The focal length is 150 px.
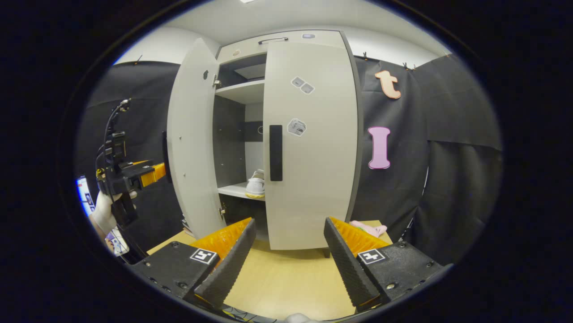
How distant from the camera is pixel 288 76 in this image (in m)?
0.321

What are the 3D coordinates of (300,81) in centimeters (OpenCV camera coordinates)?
(3.4, -25.2, 32.4)

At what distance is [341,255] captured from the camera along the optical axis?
0.279 ft

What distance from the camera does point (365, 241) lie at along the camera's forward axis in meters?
0.086

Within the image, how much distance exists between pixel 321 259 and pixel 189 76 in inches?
36.44

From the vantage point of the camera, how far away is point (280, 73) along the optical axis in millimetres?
320

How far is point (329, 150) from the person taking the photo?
0.364m

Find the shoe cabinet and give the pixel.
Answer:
(286,38)

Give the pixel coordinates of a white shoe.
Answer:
(256,186)

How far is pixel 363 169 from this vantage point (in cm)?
87.7

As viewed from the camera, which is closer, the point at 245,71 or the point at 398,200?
the point at 245,71

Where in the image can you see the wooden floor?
(286, 282)

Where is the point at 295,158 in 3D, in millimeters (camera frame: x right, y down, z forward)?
(20, -19, 372)

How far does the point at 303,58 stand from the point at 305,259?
0.831 m

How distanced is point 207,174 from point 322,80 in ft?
1.673

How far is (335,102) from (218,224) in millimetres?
650

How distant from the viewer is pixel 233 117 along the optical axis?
605mm

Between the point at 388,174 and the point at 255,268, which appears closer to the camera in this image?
the point at 255,268

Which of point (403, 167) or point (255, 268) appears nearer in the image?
point (255, 268)

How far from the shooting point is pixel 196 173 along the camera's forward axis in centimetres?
40.5
